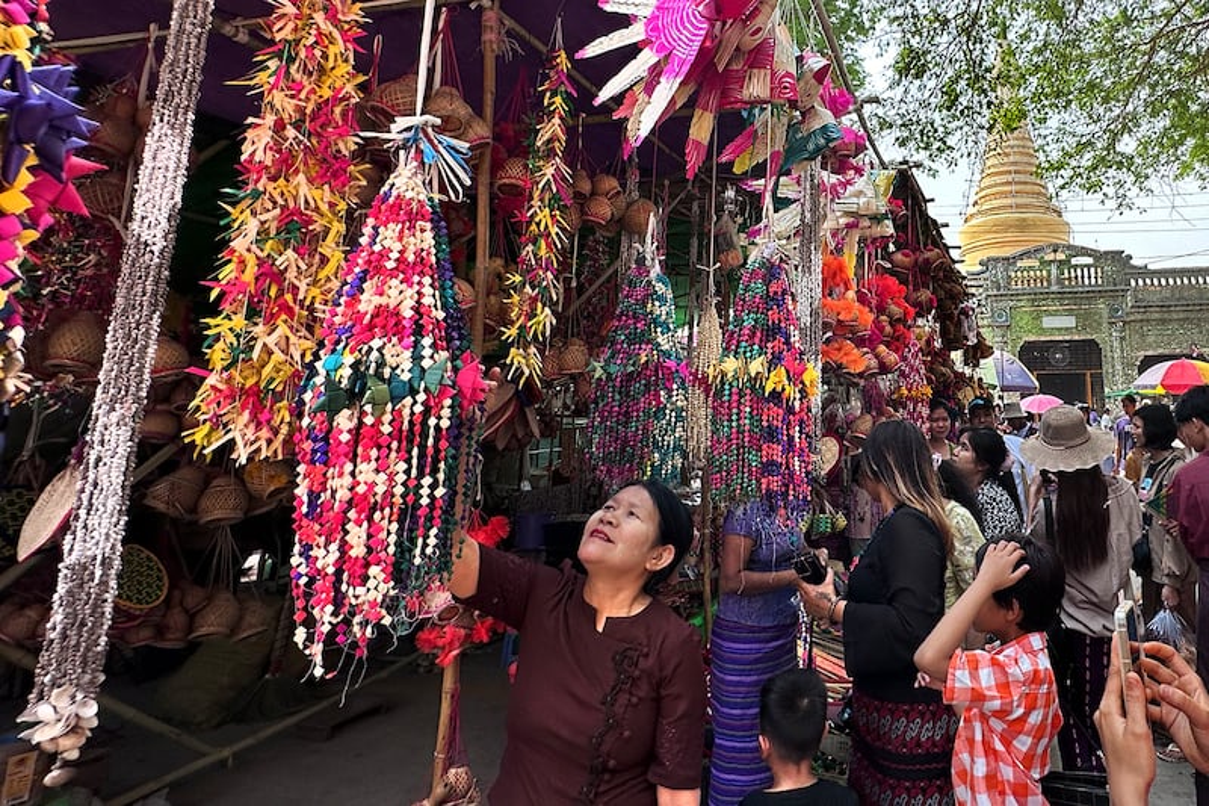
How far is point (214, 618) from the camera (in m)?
2.693
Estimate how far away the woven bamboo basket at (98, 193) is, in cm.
211.7
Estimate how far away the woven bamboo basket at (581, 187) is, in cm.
274.8
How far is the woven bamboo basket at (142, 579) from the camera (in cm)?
254.1
